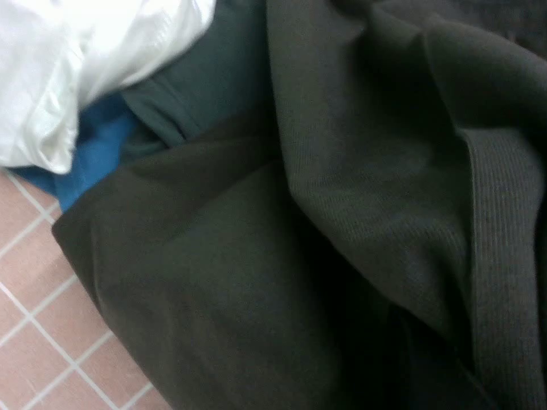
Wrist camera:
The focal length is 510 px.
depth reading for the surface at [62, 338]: 30 cm
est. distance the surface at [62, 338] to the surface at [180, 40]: 18 cm
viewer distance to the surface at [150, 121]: 25 cm
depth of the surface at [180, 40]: 26 cm
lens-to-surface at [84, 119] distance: 28 cm
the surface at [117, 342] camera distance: 30 cm
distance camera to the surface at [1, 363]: 30 cm
